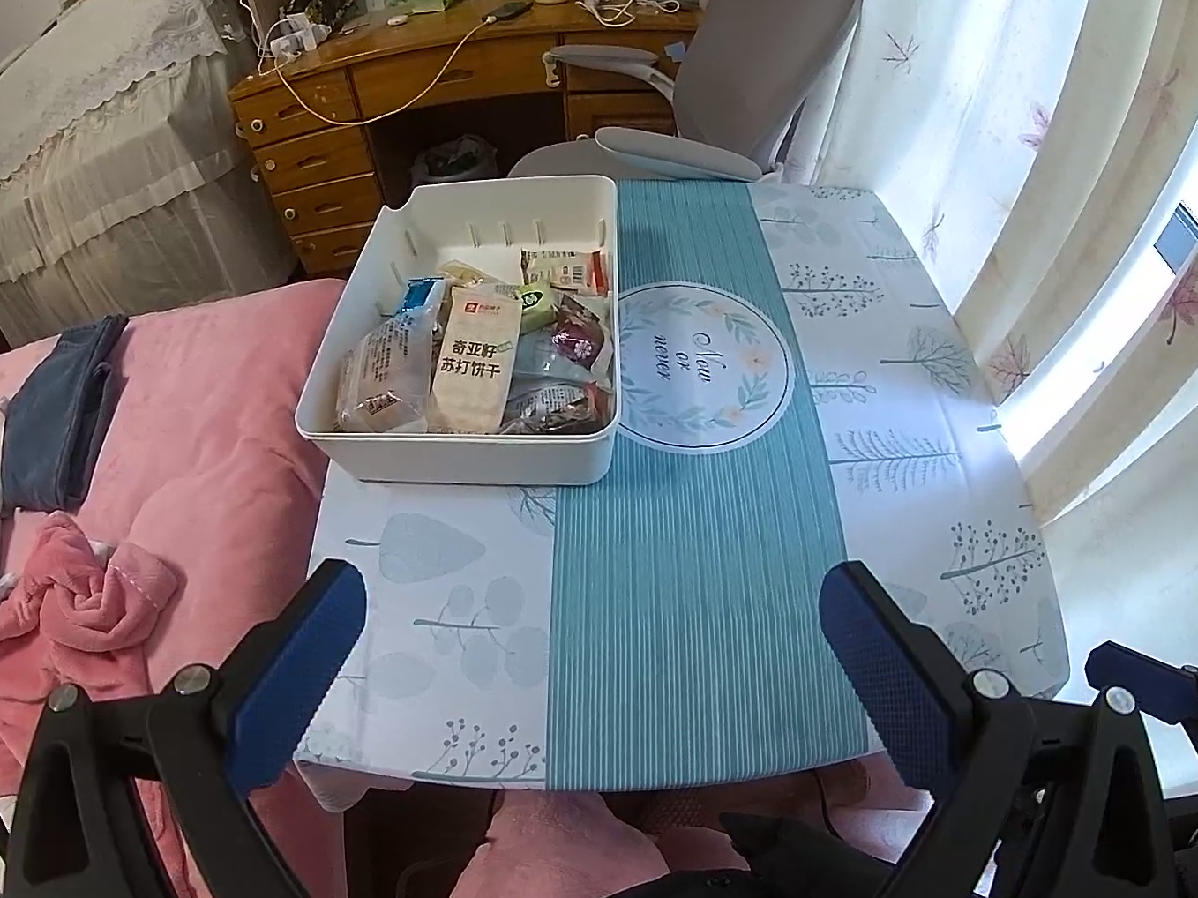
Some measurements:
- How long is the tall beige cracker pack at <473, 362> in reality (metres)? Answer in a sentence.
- I'd say 0.115 m.
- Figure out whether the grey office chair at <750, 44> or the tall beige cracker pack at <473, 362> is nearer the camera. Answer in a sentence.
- The tall beige cracker pack is the nearer one.
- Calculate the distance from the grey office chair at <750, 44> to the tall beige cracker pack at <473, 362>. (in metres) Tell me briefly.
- About 0.749 m, straight-line.
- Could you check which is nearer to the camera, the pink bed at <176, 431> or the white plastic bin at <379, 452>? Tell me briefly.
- Looks like the white plastic bin.
